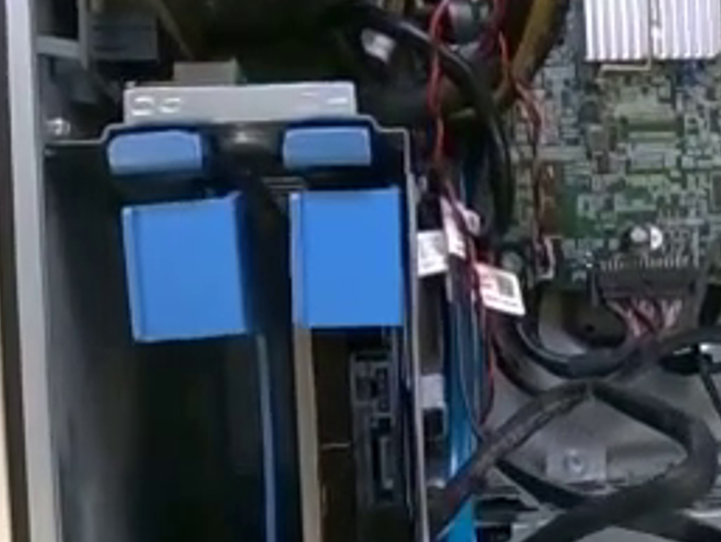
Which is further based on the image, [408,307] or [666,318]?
[666,318]

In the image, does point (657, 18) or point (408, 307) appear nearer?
point (408, 307)

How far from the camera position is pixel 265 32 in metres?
0.350

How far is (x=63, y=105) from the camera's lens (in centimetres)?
22.5

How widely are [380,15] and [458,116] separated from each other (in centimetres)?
3.7

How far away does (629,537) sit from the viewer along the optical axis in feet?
0.871

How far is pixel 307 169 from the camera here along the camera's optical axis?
21.8 cm

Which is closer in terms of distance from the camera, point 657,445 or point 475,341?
point 475,341

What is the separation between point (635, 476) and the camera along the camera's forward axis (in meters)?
0.352

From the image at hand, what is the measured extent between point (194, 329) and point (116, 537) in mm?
70

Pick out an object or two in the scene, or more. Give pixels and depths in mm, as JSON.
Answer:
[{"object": "disk", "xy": [385, 484], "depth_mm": 216}]

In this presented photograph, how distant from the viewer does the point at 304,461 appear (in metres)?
0.221

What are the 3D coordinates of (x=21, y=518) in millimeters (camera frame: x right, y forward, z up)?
(-61, 202, -45)

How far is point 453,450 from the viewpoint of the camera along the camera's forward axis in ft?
0.884

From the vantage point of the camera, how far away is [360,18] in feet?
0.942

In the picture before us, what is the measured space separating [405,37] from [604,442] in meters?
0.151

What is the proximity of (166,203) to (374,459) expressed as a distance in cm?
6.4

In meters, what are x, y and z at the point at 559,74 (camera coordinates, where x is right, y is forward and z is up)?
(0.063, 0.355, 0.061)
